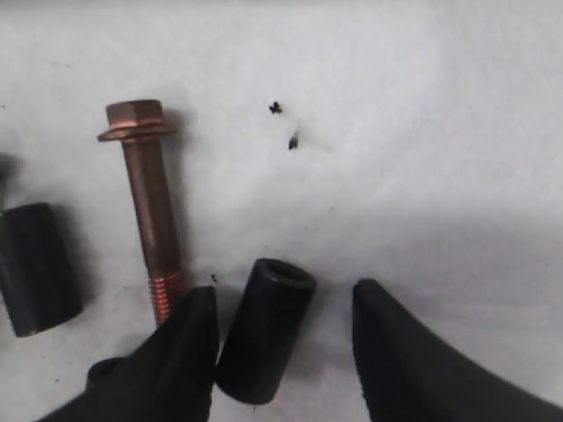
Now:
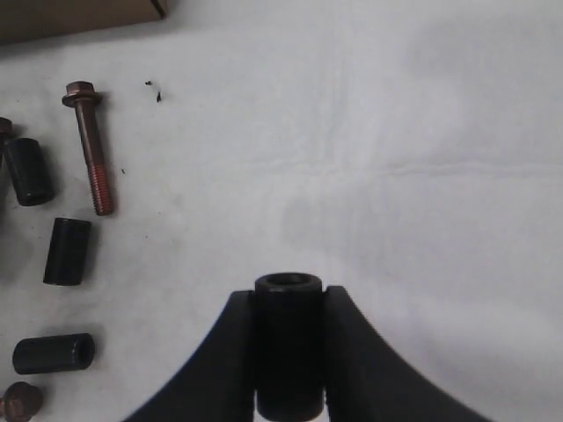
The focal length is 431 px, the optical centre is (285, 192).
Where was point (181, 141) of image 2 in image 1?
[332, 236]
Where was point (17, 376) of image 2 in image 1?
out of view
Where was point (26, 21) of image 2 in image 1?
out of view
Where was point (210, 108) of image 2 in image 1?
[398, 175]
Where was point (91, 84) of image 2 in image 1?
[157, 104]
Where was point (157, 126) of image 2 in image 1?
[286, 197]
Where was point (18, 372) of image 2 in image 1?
out of view
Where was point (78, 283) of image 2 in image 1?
out of view
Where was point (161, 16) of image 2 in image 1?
out of view
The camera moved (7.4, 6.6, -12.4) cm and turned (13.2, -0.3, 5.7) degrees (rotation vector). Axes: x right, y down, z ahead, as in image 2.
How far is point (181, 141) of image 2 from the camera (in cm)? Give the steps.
In image 1: (332, 236)
Lens distortion: small
Corrected for the turn = (332, 236) rotated by (-13.2, 0.3, -5.7) degrees = (346, 335)
Disparity in y = 335 - 141 = 194 px
Pixels from centre = 335 - 192 = 143 px
Depth = (focal length * move down - pixels from centre * move ahead) / disparity = (431 * 6.6 - 143 * (-12.4)) / 194 = (2844.6 - (-1773.2)) / 194 = 4617.8 / 194 = 23.8 cm
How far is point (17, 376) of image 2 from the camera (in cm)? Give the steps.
In image 1: out of view, so can't triangulate
Depth ≈ 22.9 cm
